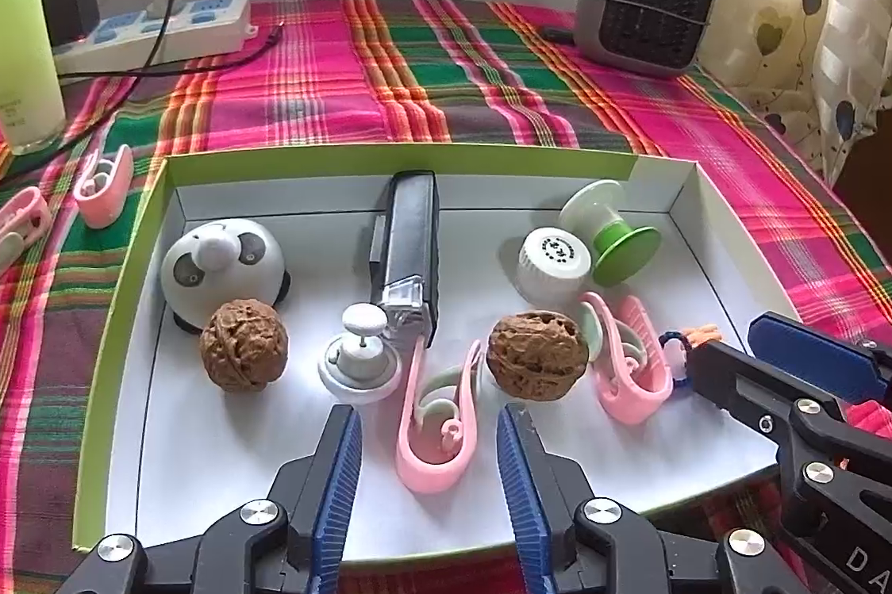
> How wide do my fingers need to spread to hold the walnut at (x=537, y=354)?
1) 0.063 metres
2) 0.033 metres
2
> In this picture, how far from the camera is the shallow box at (x=134, y=266)?
1) 0.139 metres
2) 0.072 metres
1
> Can you tell how far the pink clip at (x=440, y=446) is from the camera?
1) 0.137 metres
2) 0.275 metres
3) 0.551 metres
1
